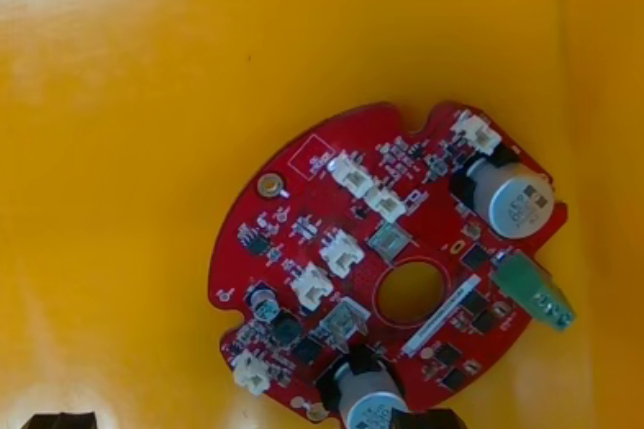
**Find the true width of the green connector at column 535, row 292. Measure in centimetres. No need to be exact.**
1 cm

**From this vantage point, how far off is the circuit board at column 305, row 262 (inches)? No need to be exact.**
6 in

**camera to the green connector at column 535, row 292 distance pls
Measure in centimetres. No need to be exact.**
16 cm

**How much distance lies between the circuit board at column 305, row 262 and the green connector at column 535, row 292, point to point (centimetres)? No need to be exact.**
6 cm

